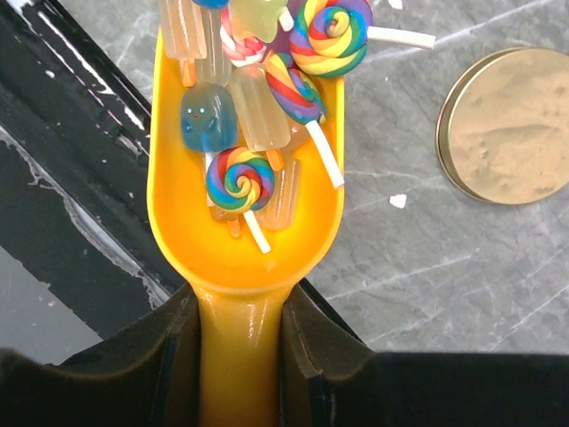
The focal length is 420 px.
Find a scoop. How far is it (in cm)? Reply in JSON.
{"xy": [242, 280], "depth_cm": 11.6}
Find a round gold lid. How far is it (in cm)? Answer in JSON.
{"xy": [521, 110], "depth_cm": 22.0}
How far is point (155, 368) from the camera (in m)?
0.07
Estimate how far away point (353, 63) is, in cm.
12.2
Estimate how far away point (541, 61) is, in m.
0.21
